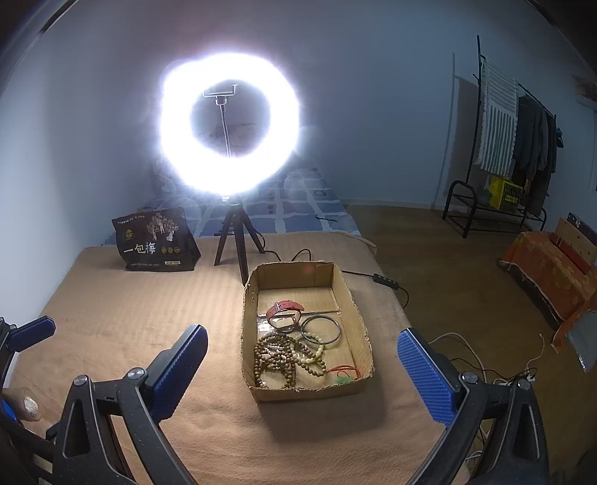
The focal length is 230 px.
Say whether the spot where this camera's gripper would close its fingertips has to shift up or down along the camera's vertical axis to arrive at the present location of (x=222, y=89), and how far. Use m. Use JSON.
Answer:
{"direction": "up", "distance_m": 0.339}

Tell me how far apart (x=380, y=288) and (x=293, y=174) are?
3.524 ft

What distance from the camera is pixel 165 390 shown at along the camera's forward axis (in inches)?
2.56

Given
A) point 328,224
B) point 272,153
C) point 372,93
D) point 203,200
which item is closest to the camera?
point 272,153

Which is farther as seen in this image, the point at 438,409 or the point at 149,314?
the point at 149,314

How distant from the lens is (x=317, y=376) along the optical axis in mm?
301

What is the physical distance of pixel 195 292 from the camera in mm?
473

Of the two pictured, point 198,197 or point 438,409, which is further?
point 198,197

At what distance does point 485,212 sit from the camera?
69.08 inches

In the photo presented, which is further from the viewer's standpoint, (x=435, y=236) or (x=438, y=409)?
(x=435, y=236)

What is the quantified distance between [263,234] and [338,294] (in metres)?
0.344

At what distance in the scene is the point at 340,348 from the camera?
1.175 ft

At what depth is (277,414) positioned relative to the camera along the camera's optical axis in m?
0.269

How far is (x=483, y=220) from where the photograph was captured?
1700 mm

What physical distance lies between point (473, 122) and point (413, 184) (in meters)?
0.943

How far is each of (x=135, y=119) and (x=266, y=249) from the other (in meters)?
1.027

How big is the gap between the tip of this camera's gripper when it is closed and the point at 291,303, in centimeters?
24.5

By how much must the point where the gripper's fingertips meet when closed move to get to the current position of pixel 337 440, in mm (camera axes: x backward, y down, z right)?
(-105, 208, 49)

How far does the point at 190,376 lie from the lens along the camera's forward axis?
0.087 m

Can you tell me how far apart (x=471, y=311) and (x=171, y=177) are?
168.7cm

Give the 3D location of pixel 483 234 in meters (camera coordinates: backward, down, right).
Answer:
(-1.508, -0.209, 1.571)

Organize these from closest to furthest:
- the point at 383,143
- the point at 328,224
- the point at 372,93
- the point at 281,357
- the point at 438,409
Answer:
the point at 438,409
the point at 281,357
the point at 328,224
the point at 372,93
the point at 383,143

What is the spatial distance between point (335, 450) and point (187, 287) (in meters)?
0.445

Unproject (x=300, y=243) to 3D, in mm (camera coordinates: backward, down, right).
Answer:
(-655, -45, -1)

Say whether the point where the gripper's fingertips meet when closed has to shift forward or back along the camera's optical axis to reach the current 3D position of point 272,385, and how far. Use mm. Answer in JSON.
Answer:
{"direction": "forward", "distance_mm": 172}

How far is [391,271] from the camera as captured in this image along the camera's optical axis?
1.117m

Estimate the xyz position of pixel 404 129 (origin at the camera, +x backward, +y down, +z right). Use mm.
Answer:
(-1500, -1049, 841)
